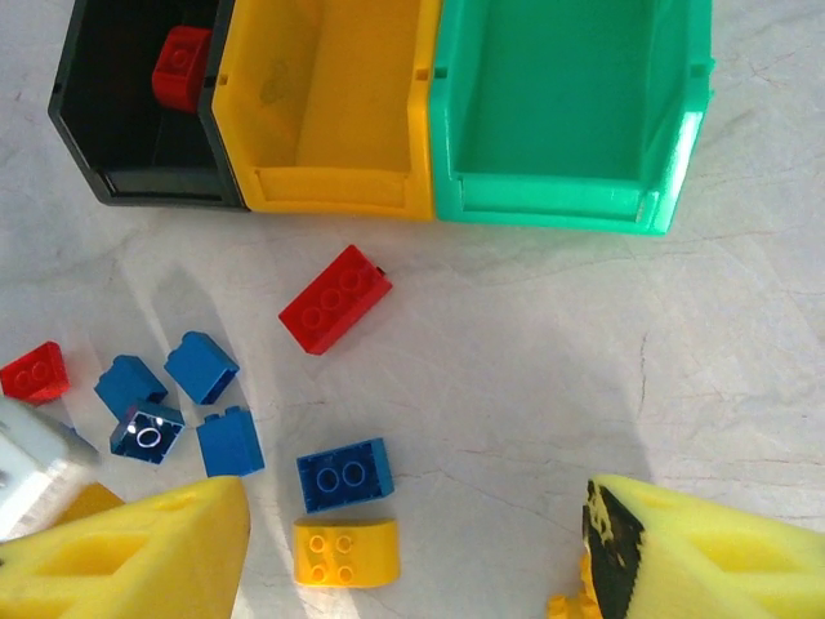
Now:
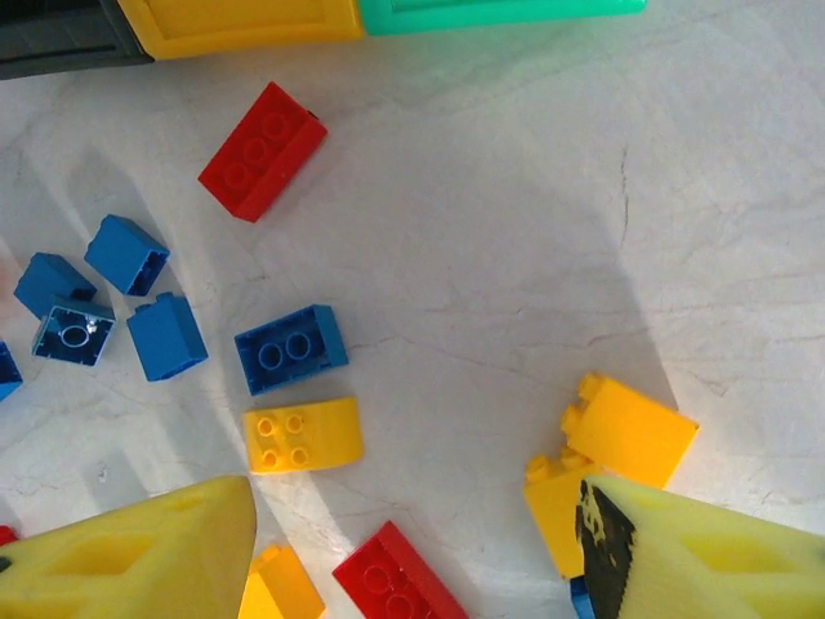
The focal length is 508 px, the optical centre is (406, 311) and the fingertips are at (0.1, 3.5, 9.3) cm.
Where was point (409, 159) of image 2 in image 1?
[460, 318]
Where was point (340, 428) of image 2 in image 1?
[382, 550]
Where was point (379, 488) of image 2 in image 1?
[411, 607]
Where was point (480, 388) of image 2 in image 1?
[509, 527]
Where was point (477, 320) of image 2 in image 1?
[510, 465]
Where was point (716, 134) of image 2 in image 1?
[720, 333]
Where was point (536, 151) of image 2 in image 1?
[570, 326]
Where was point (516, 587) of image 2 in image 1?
out of view
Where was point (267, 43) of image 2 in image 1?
[352, 214]
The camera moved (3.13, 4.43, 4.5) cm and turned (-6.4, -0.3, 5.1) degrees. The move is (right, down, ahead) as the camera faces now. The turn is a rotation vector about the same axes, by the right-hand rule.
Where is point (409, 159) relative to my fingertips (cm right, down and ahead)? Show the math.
Match in image 1: (460, 318)
Lens distortion: small
With the camera's turn undone = (460, 318) rotated by (6.4, 0.3, -5.1) degrees = (461, 256)
Disparity in y = 256 - 159 = 97 px
Pixels from centre = 256 - 311 = -55 px
Depth = (focal length * move down - pixels from centre * move ahead) / disparity = (508 * 4.43 - (-55) * 4.5) / 97 = (2250.44 - (-247.5)) / 97 = 2497.94 / 97 = 25.8 cm
Right of the camera = (x - centre x) * depth / focal length = (409 - 406) * 25.8 / 508 = 0.2 cm
Down from the camera = (y - centre y) * depth / focal length = (159 - 311) * 25.8 / 508 = -7.7 cm
Offset = (right, down, depth) - fingertips = (0.2, -7.7, 25.8) - (0.1, 3.5, 9.3) = (0.1, -11.2, 16.5) cm
Would closing now pinch that exact spot? no
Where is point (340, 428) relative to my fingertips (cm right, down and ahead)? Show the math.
Match in image 1: (382, 550)
Lens distortion: small
With the camera's turn undone = (382, 550) rotated by (6.4, 0.3, -5.1) degrees = (404, 485)
Disparity in x = 404 - 340 = 64 px
Pixels from centre = 404 - 406 = -2 px
Depth = (focal length * move right - pixels from centre * move ahead) / disparity = (508 * 3.13 - (-2) * 4.5) / 64 = (1590.04 - (-9)) / 64 = 1599.04 / 64 = 25.0 cm
Right of the camera = (x - centre x) * depth / focal length = (340 - 406) * 25.0 / 508 = -3.2 cm
Down from the camera = (y - centre y) * depth / focal length = (428 - 311) * 25.0 / 508 = 5.8 cm
Offset = (right, down, depth) - fingertips = (-3.2, 5.8, 25.0) - (0.1, 3.5, 9.3) = (-3.3, 2.3, 15.7) cm
Would closing now pinch that exact spot? no
